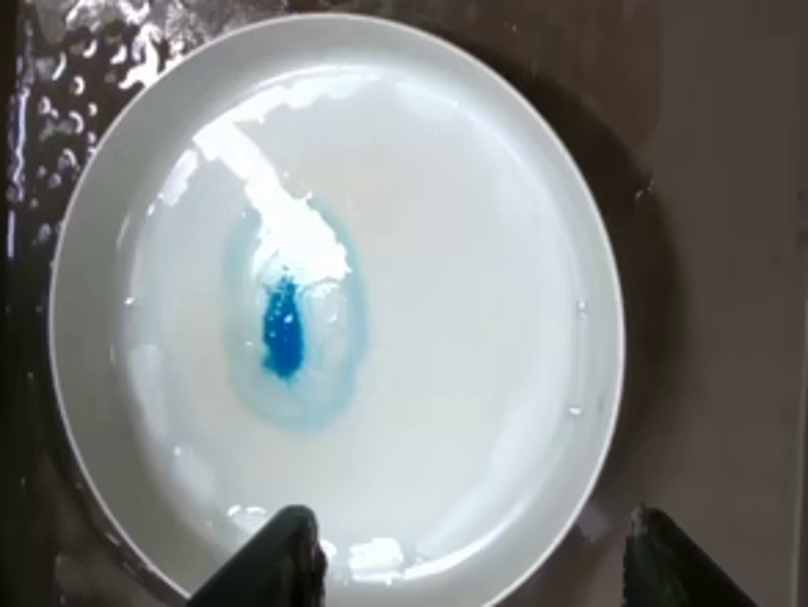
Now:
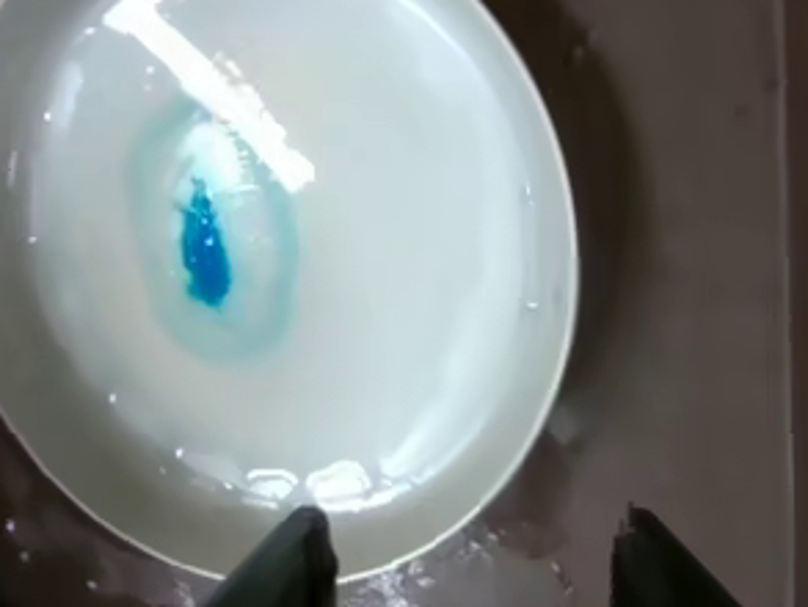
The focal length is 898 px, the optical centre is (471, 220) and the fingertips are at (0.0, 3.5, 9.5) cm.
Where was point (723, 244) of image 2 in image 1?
[751, 372]
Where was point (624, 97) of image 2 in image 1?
[675, 234]
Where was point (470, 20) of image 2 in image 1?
[547, 153]
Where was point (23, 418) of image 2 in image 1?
[92, 460]
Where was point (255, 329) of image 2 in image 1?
[318, 403]
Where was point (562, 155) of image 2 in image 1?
[618, 277]
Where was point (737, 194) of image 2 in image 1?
[767, 330]
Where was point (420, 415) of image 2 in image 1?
[460, 500]
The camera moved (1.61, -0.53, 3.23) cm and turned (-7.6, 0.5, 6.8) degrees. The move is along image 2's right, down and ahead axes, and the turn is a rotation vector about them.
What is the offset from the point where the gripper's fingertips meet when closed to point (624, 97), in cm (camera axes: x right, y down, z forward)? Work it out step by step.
Same point in image 1: (675, 234)
Lens distortion: small
Without the rotation = (675, 234) rotated by (7.6, -0.5, -6.8) degrees = (662, 91)
Shift in x = 662 - 624 = 38 px
Pixels from centre = 662 - 471 = 191 px
Depth = (focal length · move right - pixels from centre · move ahead) / shift = (898 · 1.61 - 191 · 3.23) / 38 = (1445.78 - 616.93) / 38 = 828.85 / 38 = 21.8 cm
Right of the camera = (x - centre x) · depth / focal length = (624 - 471) · 21.8 / 898 = 3.7 cm
Down from the camera = (y - centre y) · depth / focal length = (97 - 220) · 21.8 / 898 = -3.0 cm
From the fingertips = (right, down, depth) - fingertips = (3.7, -3.0, 21.8) - (0.0, 3.5, 9.5) = (3.7, -6.5, 12.3) cm
Between the fingers? no
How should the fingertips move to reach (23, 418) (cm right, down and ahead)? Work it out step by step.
Same point in image 1: (92, 460)
Lens distortion: small
Without the rotation = (92, 460) rotated by (7.6, -0.5, -6.8) degrees = (117, 379)
Shift in x = 117 - 23 = 94 px
Pixels from centre = 117 - 471 = -354 px
Depth = (focal length · move right - pixels from centre · move ahead) / shift = (898 · 1.61 - (-354) · 3.23) / 94 = (1445.78 - (-1143.42)) / 94 = 2589.2 / 94 = 27.5 cm
Right of the camera = (x - centre x) · depth / focal length = (23 - 471) · 27.5 / 898 = -13.7 cm
Down from the camera = (y - centre y) · depth / focal length = (418 - 220) · 27.5 / 898 = 6.1 cm
From the fingertips = (right, down, depth) - fingertips = (-13.7, 6.1, 27.5) - (0.0, 3.5, 9.5) = (-13.7, 2.6, 18.0) cm
Between the fingers? no
